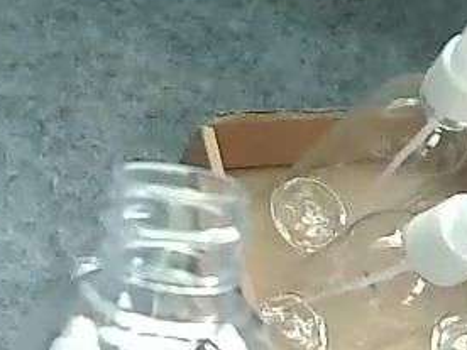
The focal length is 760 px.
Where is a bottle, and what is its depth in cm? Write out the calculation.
Location: (408, 134)
Opposite edges: (384, 86), (454, 169)
Span in the image = √((454 − 384)² + (169 − 86)²) = 109 px
Physical span ≈ 3.8 cm
Distance = focal length × physical span / span in the image = 760 × 3.8 / 109 = 26.5 cm
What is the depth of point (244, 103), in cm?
35.9
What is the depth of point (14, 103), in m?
0.33
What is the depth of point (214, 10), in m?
0.38
